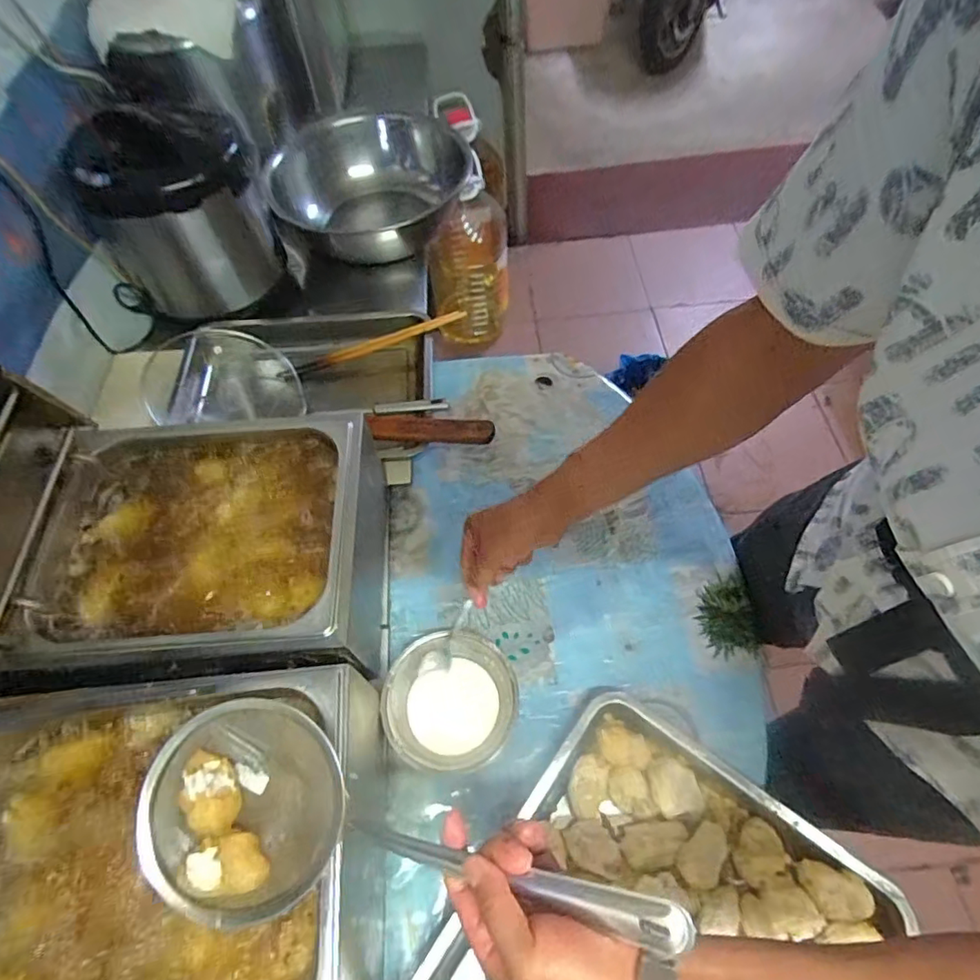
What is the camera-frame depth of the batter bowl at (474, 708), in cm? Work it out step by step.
Edge pixels: (449, 629), (449, 771)
Real size across the line of sight: about 16.3 cm
Size in pixels = 771 - 629 = 142 px
Focal length: about 550 px
Depth = focal length * real size / size in pixels = 550 * 16.3 / 142 = 63.1 cm
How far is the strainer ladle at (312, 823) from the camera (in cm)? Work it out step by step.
Edge pixels: (142, 876), (685, 911)
Real size across the line of sight: about 38.3 cm
Size in pixels = sqrt((685 - 142)^2 + (911 - 876)^2) = 544 px
Depth = focal length * real size / size in pixels = 550 * 38.3 / 544 = 38.7 cm
